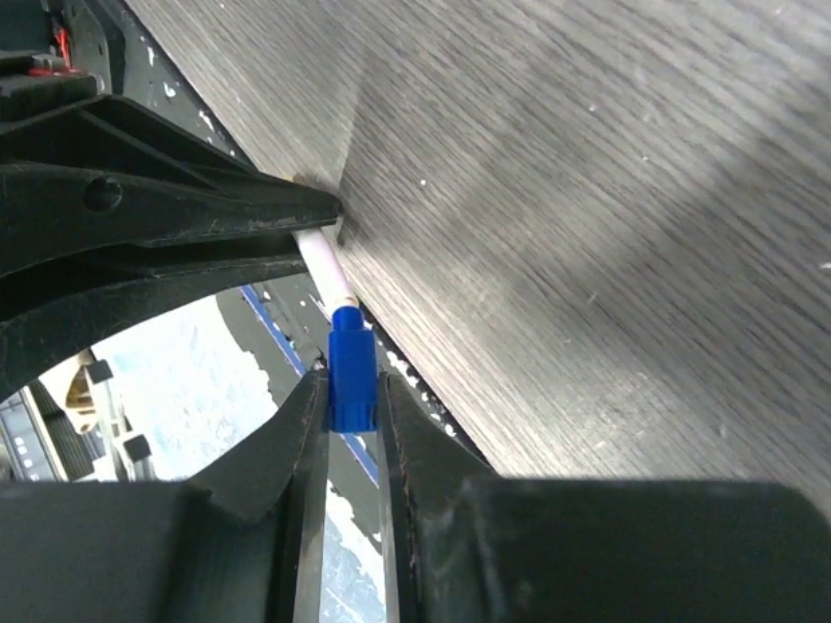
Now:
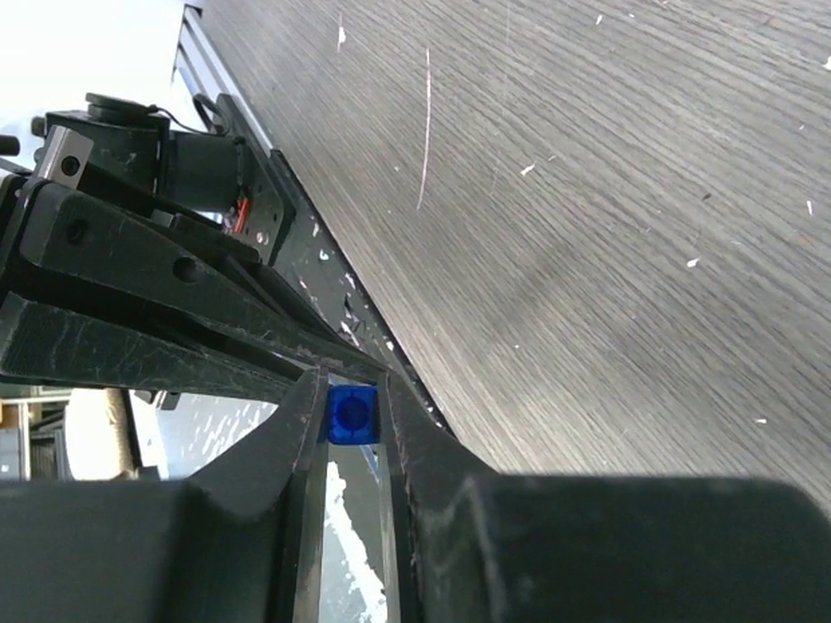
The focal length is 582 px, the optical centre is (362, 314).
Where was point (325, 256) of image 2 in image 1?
[171, 92]
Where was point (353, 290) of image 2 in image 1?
[212, 132]
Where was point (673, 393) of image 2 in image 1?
[668, 230]
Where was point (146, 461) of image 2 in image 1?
[96, 355]
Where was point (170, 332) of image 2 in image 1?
moved
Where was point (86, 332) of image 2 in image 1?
moved
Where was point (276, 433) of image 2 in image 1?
on the gripper
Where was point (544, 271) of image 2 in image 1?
[442, 53]
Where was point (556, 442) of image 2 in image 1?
[498, 315]
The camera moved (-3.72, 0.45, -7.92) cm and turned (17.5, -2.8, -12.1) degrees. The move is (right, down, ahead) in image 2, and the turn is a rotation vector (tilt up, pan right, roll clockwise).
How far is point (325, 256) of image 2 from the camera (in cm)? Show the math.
In image 1: (171, 92)
Lens distortion: small
Corrected for the turn = (171, 92) rotated by (-17.5, 2.8, 12.1) degrees = (243, 251)
Disparity in x = 243 - 325 = -82 px
Pixels from centre = 243 - 362 = -119 px
Depth = (focal length * move right - pixels from centre * move ahead) / disparity = (582 * (-3.72) - (-119) * (-7.92)) / (-82) = (-2165.04 - 942.48) / (-82) = -3107.52 / (-82) = 37.9 cm
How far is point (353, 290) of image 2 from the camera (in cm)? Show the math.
In image 1: (212, 132)
Lens distortion: small
Corrected for the turn = (212, 132) rotated by (-17.5, 2.8, 12.1) degrees = (270, 293)
Disparity in x = 270 - 353 = -83 px
Pixels from centre = 270 - 362 = -92 px
Depth = (focal length * move right - pixels from centre * move ahead) / disparity = (582 * (-3.72) - (-92) * (-7.92)) / (-83) = (-2165.04 - 728.64) / (-83) = -2893.68 / (-83) = 34.9 cm
